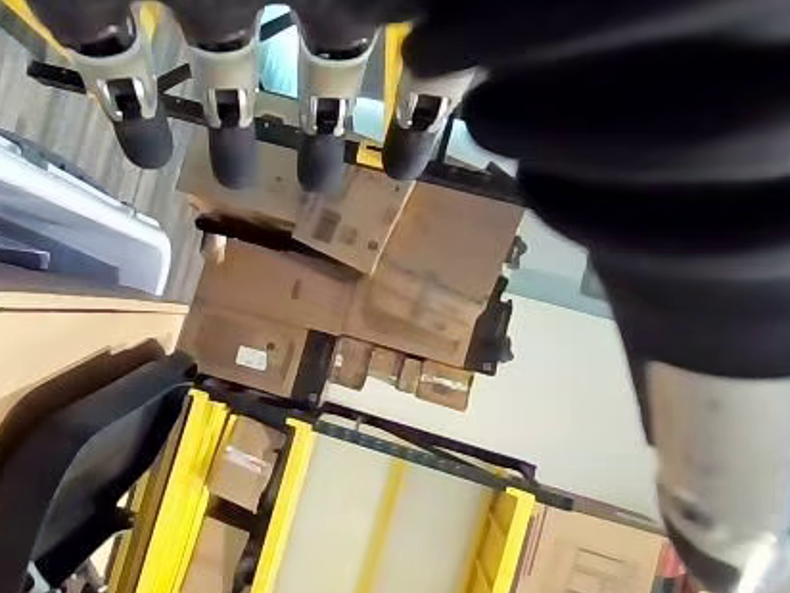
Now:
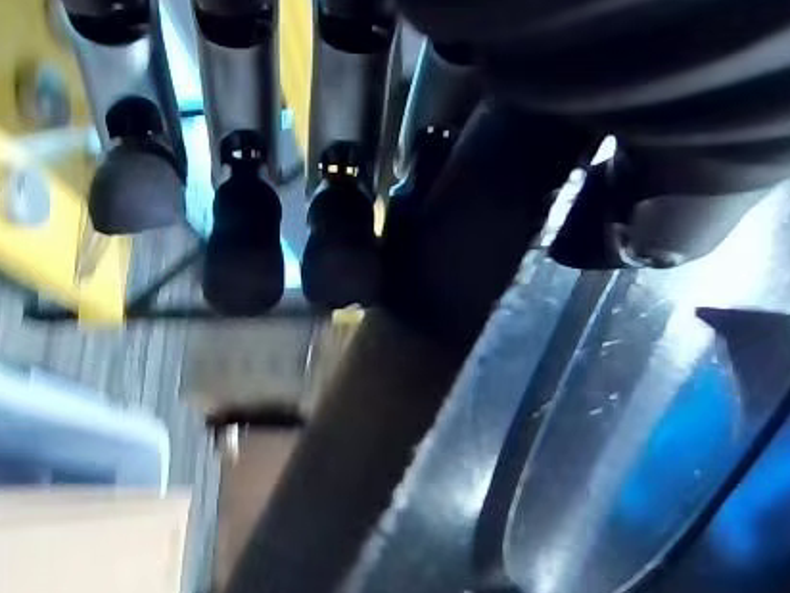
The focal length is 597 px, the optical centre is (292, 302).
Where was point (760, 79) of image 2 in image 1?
on the gripper
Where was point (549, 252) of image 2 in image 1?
moved
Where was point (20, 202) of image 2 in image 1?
out of view
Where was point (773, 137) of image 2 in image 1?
on the gripper
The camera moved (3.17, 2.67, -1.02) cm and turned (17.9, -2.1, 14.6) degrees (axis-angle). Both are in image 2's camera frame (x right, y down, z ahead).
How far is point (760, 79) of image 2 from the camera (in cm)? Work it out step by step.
Same point in image 1: it moves with the camera, so can't triangulate
Depth by eye ≈ 5.6 cm
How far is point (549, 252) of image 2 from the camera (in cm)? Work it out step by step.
Same point in image 1: it moved, so can't triangulate
Depth by eye ≈ 9.7 cm
